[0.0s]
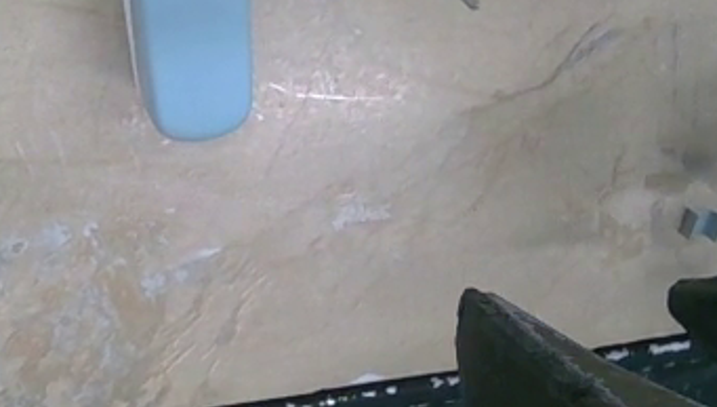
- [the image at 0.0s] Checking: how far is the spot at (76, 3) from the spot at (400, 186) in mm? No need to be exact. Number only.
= 122
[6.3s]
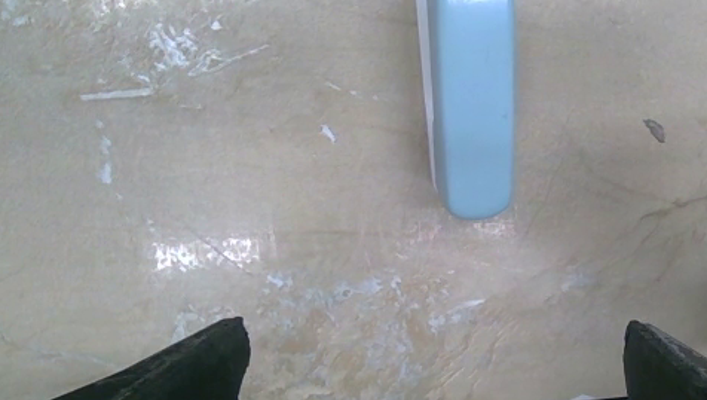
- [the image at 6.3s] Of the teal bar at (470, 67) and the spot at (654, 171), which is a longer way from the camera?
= spot at (654, 171)
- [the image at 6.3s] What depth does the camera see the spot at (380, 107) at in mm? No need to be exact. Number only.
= 272
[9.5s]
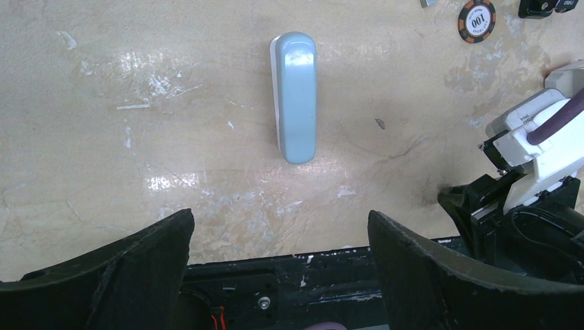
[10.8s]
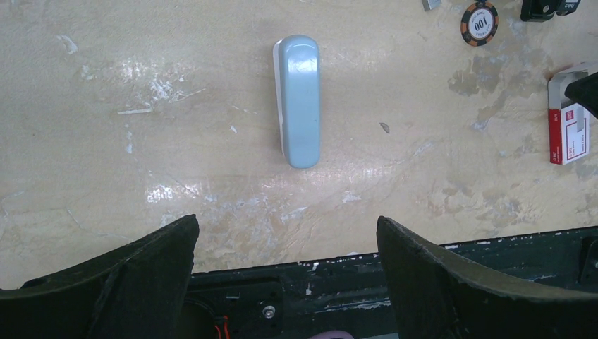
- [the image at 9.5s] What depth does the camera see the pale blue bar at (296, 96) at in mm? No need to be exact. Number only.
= 225
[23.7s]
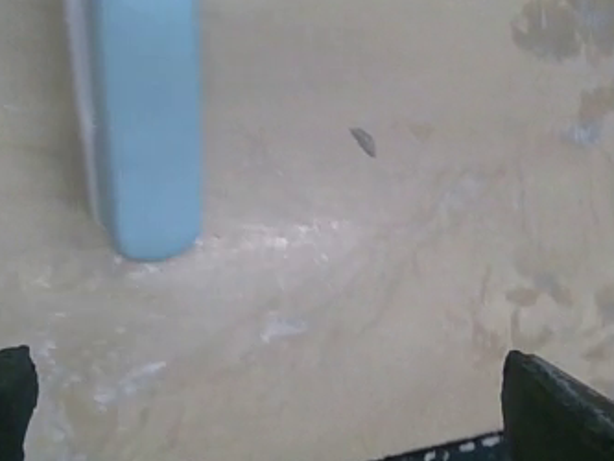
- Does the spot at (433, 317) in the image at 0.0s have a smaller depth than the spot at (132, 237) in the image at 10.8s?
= no
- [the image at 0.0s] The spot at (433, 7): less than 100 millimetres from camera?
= no
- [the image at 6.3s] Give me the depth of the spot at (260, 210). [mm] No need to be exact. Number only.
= 282
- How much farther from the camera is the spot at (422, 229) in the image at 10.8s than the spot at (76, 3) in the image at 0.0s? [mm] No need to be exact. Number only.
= 101
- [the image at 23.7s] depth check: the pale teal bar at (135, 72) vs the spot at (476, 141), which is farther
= spot at (476, 141)
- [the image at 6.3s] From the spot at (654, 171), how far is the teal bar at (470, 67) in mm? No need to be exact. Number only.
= 121
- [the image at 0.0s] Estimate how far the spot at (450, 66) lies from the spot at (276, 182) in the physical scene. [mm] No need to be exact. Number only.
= 67
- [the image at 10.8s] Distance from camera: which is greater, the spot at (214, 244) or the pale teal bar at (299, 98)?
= spot at (214, 244)
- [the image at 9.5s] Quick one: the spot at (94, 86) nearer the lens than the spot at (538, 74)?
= yes
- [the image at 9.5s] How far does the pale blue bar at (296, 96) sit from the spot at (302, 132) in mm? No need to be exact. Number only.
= 30
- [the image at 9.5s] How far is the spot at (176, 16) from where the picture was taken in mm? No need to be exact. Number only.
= 236
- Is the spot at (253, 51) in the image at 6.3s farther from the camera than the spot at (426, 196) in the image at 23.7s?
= no
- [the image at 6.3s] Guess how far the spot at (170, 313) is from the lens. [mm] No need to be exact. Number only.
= 294
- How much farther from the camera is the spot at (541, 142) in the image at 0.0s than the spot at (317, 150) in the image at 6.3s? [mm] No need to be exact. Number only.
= 42
